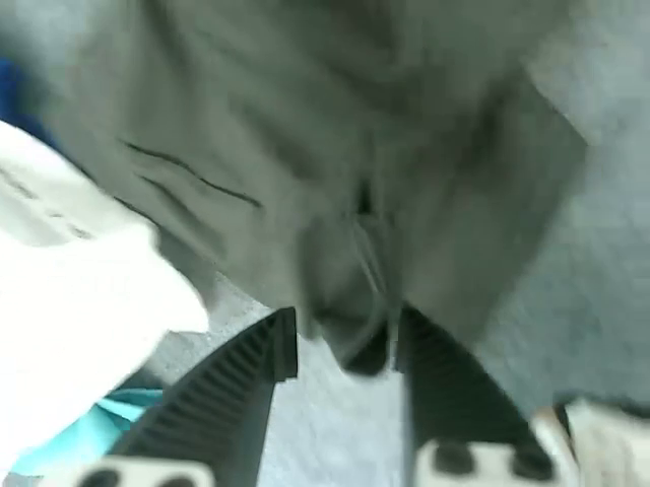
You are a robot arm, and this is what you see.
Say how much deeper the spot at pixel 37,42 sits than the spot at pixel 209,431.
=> Relative to the camera, the spot at pixel 37,42 is deeper than the spot at pixel 209,431 by 0.143 meters.
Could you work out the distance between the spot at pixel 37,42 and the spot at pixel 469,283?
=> The spot at pixel 37,42 and the spot at pixel 469,283 are 0.243 meters apart.
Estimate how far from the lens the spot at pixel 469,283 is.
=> The camera sees the spot at pixel 469,283 at a depth of 0.209 meters.
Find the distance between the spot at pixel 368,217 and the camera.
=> From where the picture was taken, the spot at pixel 368,217 is about 0.198 meters away.
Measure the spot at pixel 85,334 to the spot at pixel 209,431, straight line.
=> The direct distance between the spot at pixel 85,334 and the spot at pixel 209,431 works out to 0.155 meters.
